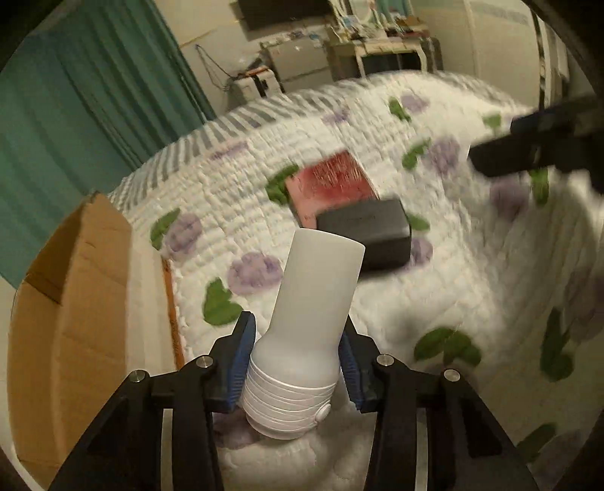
At which pixel can you see a black box, and how far away, in cm?
Answer: (372, 230), 14.6 cm
Locate the white bottle with one point.
Answer: (310, 314)
Locate the red patterned box with one point.
Answer: (332, 189)
